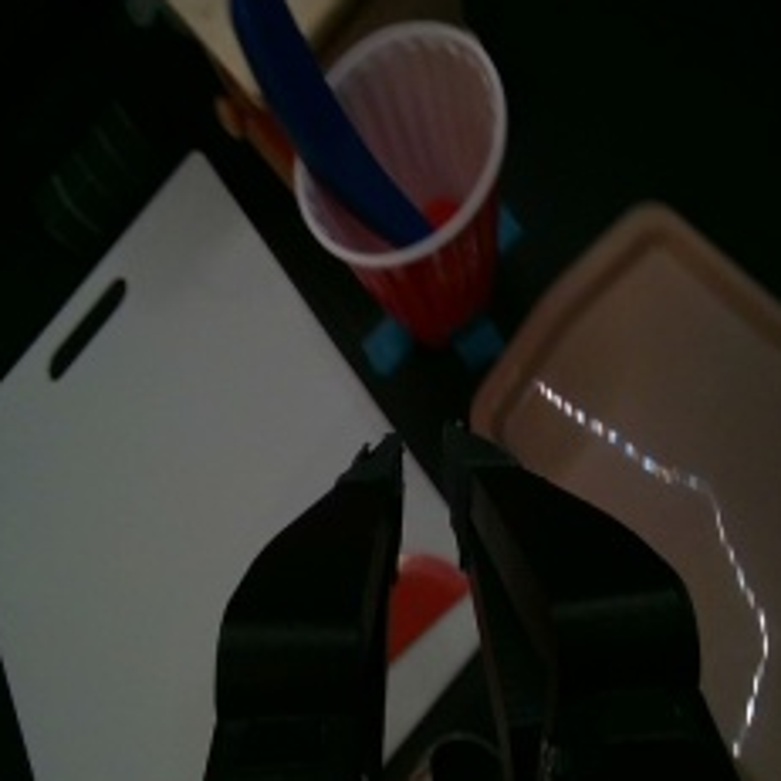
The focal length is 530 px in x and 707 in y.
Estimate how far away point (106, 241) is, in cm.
44.0
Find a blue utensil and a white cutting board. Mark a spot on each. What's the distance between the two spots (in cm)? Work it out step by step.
Blue utensil: pixel (282, 62), depth: about 21.2 cm
White cutting board: pixel (113, 508), depth: about 35.7 cm
Gap across the image: about 21.6 cm
Depth gap = 35.7 - 21.2 = 14.5 cm
Distance = sqrt(gap across the image^2 + depth gap^2) = sqrt(21.6^2 + 14.5^2) = 26.0 cm
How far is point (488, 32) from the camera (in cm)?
38.6
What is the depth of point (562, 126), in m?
0.343
